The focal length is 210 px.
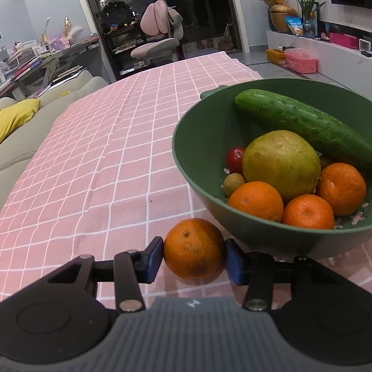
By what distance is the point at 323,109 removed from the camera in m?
0.188

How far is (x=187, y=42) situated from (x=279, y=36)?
6.386 feet

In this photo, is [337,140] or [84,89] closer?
[337,140]

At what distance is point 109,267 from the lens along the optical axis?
86 millimetres

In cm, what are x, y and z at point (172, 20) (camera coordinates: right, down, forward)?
(-14.6, -156.0, 157.5)

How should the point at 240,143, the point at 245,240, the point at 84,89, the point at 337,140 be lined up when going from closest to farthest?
the point at 245,240
the point at 337,140
the point at 240,143
the point at 84,89

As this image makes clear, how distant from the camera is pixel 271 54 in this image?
70.28 inches

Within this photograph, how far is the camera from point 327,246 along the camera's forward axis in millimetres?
83

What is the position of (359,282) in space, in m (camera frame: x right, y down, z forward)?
(0.134, 0.073, 0.112)

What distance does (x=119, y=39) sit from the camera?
2000 millimetres

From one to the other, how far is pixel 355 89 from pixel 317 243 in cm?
173.3

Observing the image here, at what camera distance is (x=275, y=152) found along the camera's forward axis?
150mm

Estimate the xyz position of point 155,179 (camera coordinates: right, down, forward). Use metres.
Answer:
(-0.037, -0.009, 0.259)

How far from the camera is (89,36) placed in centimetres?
188.1

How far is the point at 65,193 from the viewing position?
29.4 centimetres

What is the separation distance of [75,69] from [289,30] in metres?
2.053

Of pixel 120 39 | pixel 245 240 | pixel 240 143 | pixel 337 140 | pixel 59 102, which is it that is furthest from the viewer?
pixel 120 39

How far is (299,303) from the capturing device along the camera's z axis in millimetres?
50

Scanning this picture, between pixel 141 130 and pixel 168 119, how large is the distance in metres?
0.051

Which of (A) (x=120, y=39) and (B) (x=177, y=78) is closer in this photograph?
(B) (x=177, y=78)

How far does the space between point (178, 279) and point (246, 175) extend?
102 mm

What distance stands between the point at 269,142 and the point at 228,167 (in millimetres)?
65

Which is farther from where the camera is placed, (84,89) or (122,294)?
(84,89)
